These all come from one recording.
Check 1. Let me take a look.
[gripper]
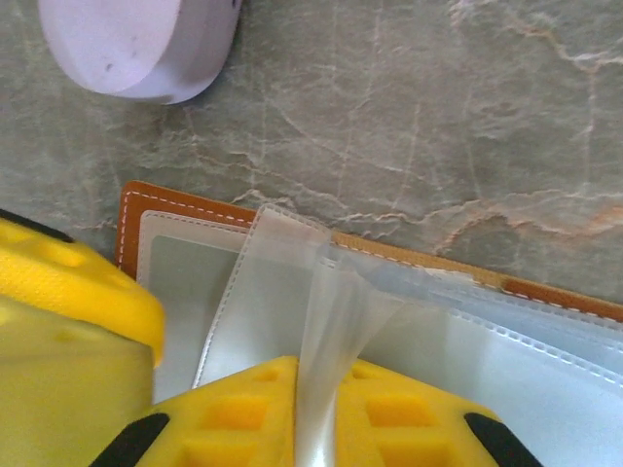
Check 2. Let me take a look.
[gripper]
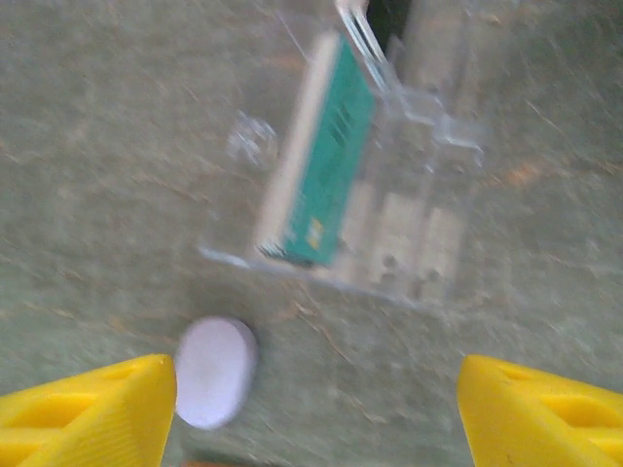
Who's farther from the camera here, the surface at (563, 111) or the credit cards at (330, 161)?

The surface at (563, 111)

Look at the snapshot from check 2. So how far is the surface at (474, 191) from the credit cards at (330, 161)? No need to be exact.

11 cm

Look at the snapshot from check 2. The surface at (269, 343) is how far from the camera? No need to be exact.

23 cm

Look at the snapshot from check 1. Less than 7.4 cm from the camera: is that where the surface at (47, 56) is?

No

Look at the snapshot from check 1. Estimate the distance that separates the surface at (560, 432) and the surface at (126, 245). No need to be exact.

11 cm

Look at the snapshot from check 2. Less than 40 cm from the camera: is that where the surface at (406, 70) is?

Yes

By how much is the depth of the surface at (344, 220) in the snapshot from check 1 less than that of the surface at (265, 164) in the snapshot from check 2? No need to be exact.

16 cm

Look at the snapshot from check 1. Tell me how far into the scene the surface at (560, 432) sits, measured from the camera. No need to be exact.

7 cm

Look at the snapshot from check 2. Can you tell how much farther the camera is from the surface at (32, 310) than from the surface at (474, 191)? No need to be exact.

5 cm

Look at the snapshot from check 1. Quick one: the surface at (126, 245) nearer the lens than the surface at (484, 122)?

No

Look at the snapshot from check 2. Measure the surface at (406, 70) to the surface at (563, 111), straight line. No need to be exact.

9 cm

